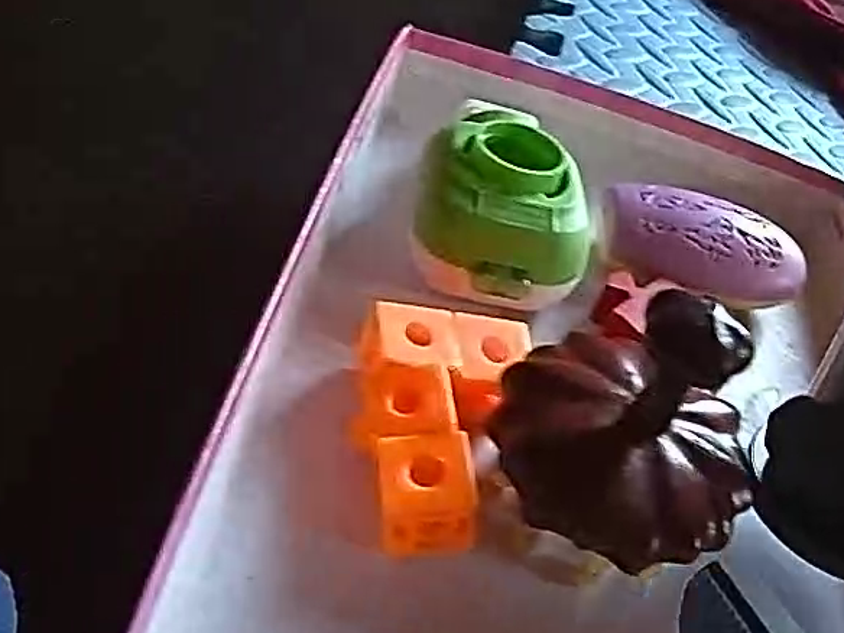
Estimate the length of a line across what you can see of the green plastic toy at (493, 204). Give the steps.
Physical size ≈ 4.8 cm
Edge pixels: (420, 192), (590, 220)
Apparent size = sqrt((590 - 420)^2 + (220 - 192)^2) = 172 px
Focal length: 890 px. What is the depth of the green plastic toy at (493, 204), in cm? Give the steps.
Depth = focal length * physical size / apparent size = 890 * 4.8 / 172 = 24.8 cm
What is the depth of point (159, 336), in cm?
25.8
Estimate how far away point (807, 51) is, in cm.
47.7
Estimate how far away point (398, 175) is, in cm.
29.2
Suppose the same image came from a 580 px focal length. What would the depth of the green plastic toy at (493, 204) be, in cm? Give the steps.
Depth = focal length * physical size / apparent size = 580 * 4.8 / 172 = 16.2 cm
